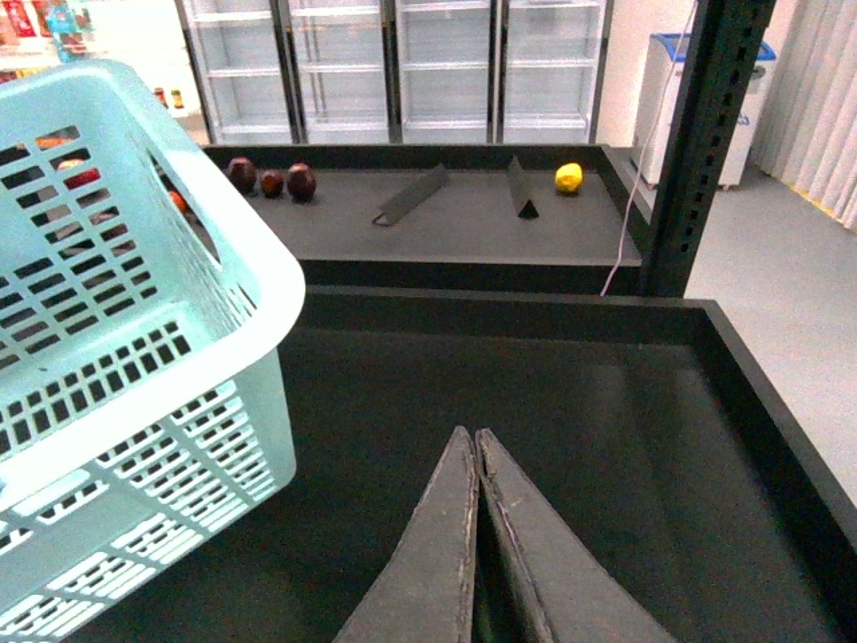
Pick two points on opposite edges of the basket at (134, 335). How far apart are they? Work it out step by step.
Real size ≈ 27.4 cm
Edges: (152, 95), (152, 578)
Size in pixels = 578 - 95 = 483 px
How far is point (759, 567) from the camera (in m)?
0.503
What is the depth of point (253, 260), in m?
0.220
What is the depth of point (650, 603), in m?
0.476
